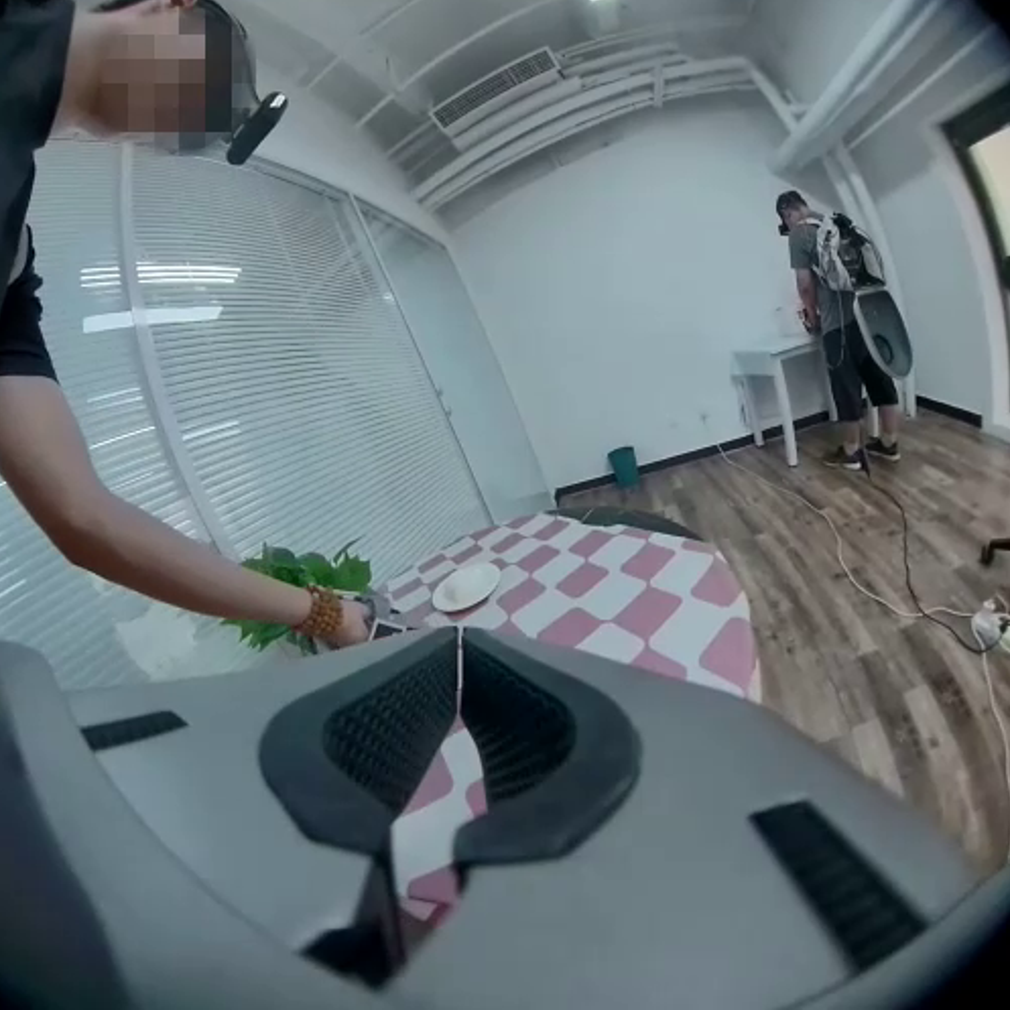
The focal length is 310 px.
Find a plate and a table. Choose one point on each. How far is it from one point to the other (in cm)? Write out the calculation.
Plate: at (466, 588), depth ≈ 53.0 cm
Table: at (653, 578), depth ≈ 35.6 cm
Offset across the image ≈ 25.4 cm
Depth offset = 53.0 − 35.6 = 17.4 cm
Straight-line distance = √(offset across the image² + depth offset²) = √(25.4² + 17.4²) = 30.8 cm
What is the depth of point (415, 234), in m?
1.579
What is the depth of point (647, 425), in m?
2.027
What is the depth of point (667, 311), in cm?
172.7
